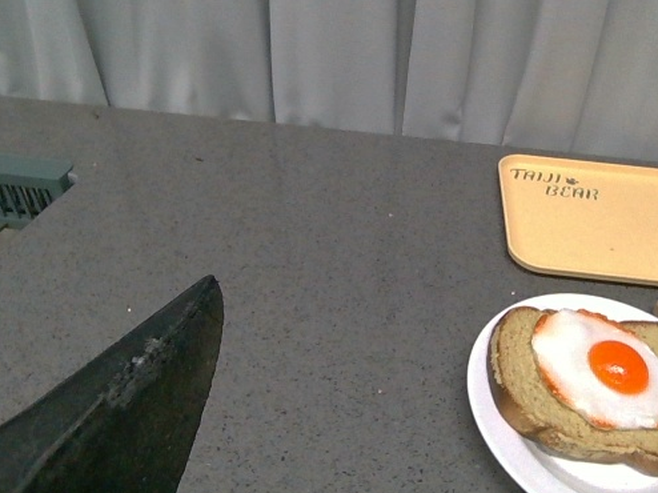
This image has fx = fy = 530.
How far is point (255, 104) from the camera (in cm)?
76.8
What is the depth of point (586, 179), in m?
0.69
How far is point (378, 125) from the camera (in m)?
0.76
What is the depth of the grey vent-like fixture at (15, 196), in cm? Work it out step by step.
True size ~ 9.0 cm
Edges: (12, 227), (21, 158)
Size in the image = sqrt((21 - 12)**2 + (227 - 158)**2) = 70 px
Depth = focal length * true size / size in the image = 530 * 9.0 / 70 = 68.1 cm
